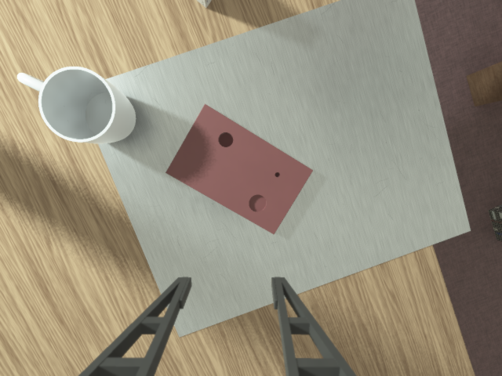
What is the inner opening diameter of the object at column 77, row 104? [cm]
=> approx. 7 centimeters
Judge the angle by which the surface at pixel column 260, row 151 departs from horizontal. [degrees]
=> approx. 0°
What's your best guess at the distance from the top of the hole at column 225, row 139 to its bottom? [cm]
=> approx. 1 centimeter
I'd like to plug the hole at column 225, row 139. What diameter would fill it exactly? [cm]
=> approx. 2 centimeters
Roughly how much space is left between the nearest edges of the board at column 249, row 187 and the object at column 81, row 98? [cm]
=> approx. 6 centimeters
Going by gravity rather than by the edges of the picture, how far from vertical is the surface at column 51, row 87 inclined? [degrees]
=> approx. 0°
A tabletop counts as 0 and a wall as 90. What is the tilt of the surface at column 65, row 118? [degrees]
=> approx. 87°
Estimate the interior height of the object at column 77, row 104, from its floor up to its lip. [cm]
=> approx. 6 centimeters
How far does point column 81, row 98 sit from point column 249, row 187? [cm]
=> approx. 22 centimeters
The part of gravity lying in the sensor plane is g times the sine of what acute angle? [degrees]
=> approx. 7°
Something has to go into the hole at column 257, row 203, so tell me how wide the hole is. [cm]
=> approx. 2 centimeters
